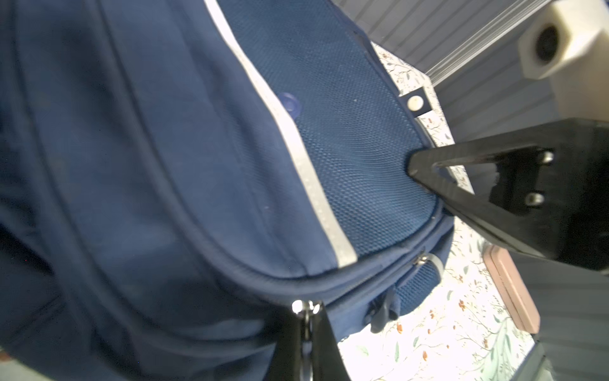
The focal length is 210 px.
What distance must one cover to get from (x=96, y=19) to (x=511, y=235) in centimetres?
19.9

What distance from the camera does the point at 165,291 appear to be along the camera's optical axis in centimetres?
7.5

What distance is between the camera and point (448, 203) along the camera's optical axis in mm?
131

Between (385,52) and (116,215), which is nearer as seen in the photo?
(116,215)

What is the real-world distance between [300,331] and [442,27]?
75.3 centimetres

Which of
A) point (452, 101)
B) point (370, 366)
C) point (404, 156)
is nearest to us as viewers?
point (404, 156)

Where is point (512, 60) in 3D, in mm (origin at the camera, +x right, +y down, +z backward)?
(543, -313, -553)

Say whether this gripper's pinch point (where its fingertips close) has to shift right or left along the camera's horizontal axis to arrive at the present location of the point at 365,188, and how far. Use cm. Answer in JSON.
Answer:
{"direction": "right", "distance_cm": 3.2}

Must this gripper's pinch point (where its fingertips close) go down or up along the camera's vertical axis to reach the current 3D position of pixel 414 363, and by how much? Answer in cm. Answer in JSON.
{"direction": "down", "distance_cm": 16.3}

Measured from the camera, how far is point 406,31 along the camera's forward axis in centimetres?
55.6

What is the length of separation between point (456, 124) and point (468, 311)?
50.9 centimetres

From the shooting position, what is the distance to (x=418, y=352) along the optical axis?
287 millimetres

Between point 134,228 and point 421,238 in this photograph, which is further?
point 421,238

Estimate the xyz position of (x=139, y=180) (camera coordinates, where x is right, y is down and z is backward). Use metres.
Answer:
(-0.055, -0.003, -0.071)

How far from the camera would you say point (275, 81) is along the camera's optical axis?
11.0 cm

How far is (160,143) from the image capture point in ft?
0.230

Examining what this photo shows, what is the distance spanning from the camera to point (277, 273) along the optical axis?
7.9 centimetres

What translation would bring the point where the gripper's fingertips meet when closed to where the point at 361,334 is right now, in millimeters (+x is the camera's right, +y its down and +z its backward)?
(68, 110, -156)

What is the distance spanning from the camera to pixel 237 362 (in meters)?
0.090

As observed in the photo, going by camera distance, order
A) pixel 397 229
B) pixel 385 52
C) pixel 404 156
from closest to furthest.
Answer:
pixel 397 229, pixel 404 156, pixel 385 52

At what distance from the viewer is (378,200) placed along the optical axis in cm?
11.4

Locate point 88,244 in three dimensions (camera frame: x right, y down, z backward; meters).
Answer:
(-0.069, 0.016, -0.068)

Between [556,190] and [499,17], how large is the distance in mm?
716

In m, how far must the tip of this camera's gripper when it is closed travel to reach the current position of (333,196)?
0.049

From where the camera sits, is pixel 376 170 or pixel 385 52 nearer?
pixel 376 170

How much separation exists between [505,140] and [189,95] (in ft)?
0.510
